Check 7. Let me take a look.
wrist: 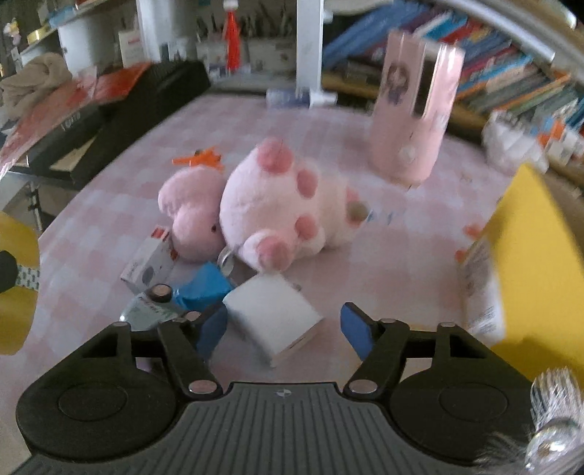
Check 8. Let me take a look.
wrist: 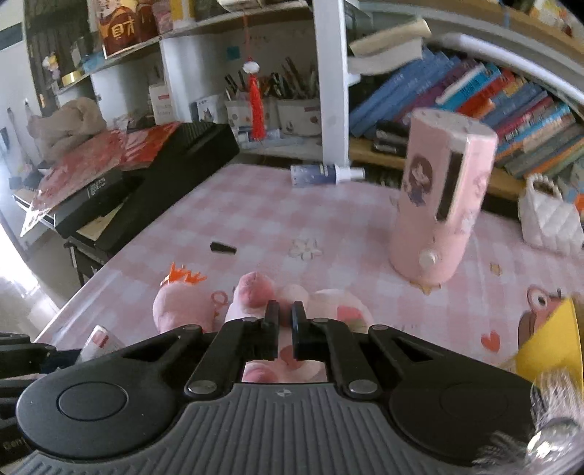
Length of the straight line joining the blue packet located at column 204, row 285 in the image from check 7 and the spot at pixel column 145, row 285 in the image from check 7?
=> 4.8 centimeters
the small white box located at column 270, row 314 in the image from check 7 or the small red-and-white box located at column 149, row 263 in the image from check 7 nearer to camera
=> the small white box
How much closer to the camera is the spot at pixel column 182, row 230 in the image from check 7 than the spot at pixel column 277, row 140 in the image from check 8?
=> 37.7 centimeters
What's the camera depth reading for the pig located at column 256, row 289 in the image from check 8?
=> 13.7 centimeters
